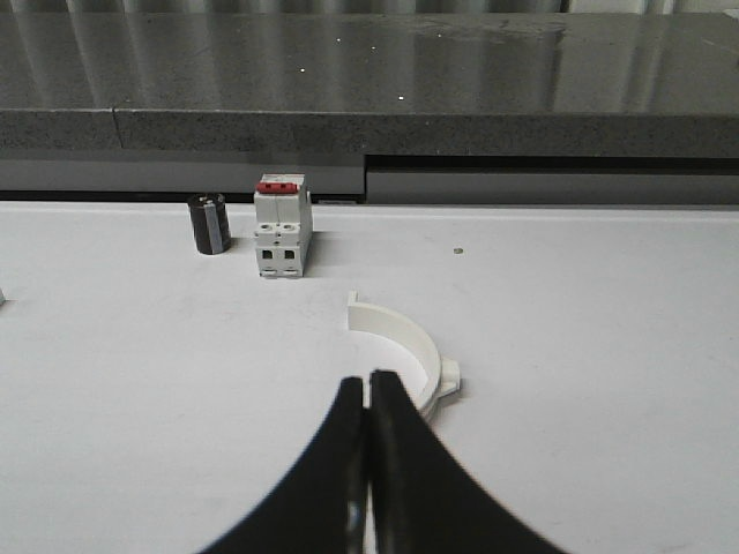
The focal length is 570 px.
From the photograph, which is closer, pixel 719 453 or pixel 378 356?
pixel 719 453

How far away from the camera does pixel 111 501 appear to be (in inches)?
11.32

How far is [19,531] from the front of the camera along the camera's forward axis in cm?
27.3

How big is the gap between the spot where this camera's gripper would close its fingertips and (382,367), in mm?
256

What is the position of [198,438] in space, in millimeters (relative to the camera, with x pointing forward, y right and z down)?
(321, -94, 98)

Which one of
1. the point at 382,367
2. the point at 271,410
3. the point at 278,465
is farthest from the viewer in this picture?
the point at 382,367

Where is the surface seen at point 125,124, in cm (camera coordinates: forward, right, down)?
(52.3, -22.0, -12.7)

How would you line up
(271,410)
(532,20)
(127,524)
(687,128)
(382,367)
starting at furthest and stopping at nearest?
(532,20) → (687,128) → (382,367) → (271,410) → (127,524)

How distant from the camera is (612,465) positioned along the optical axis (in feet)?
0.992

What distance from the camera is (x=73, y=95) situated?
21.97 inches

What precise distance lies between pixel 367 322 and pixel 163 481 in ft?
0.531

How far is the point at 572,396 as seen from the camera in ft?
1.131

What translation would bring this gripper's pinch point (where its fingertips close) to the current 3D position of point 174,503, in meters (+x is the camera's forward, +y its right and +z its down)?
(0.169, -0.098, 0.088)

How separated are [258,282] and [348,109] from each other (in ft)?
0.606

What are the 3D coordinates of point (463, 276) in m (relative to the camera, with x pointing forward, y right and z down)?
(0.460, 0.079, 0.010)

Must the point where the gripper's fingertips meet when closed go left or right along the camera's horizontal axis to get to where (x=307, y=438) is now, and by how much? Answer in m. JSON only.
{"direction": "left", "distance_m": 0.036}

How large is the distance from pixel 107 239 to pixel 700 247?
20.54 inches

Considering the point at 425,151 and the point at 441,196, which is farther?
the point at 441,196

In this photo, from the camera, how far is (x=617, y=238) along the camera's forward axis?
1.674ft

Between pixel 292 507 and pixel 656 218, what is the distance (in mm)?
553

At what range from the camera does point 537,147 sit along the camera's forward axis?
518 mm

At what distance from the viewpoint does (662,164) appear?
54.9cm

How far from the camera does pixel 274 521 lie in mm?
67

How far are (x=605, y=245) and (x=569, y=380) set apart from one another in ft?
0.608

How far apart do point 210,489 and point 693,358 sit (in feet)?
1.010

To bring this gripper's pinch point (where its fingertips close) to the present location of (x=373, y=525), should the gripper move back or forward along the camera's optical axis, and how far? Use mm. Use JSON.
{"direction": "back", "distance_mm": 21}

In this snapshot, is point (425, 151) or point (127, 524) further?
point (425, 151)
